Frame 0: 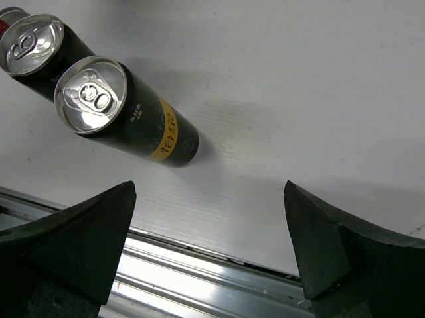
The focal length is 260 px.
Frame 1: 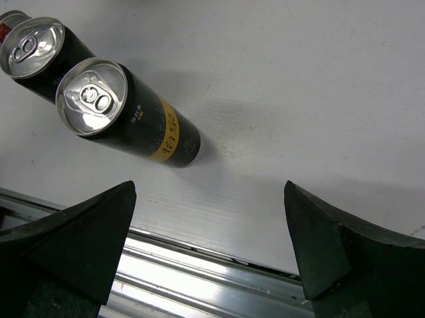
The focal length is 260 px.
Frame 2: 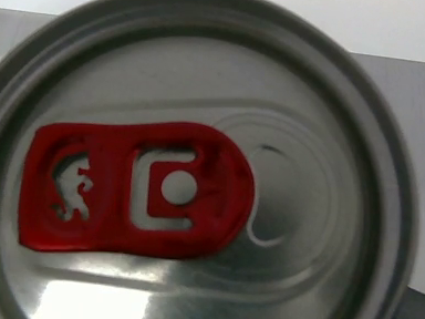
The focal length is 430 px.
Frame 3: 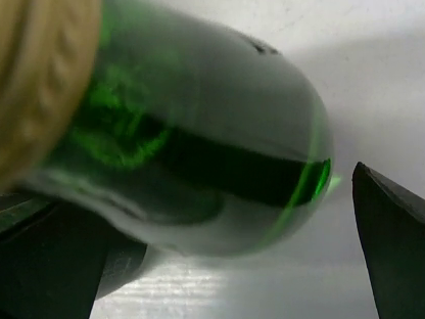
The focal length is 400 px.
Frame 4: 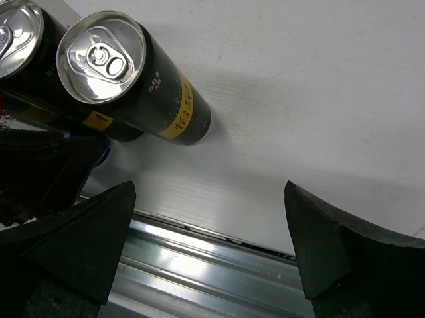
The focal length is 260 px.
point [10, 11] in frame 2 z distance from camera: 22.4 centimeters
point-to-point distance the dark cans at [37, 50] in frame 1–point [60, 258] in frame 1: 17.8 centimeters
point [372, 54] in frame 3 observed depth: 18.7 centimeters
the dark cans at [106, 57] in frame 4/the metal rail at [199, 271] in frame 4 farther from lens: the metal rail
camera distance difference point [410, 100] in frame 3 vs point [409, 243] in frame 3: 8.6 centimeters
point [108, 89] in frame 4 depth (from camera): 14.0 centimeters
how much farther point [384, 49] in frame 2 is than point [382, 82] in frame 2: 7.8 centimeters
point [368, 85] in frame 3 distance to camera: 18.7 centimeters
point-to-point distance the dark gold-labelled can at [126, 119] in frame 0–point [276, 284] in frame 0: 20.3 centimeters
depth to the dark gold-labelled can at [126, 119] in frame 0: 16.8 centimeters
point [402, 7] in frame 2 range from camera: 31.1 centimeters
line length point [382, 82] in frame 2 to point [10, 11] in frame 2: 19.3 centimeters
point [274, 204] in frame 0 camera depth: 26.5 centimeters
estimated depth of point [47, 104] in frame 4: 17.9 centimeters
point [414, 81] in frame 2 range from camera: 21.6 centimeters
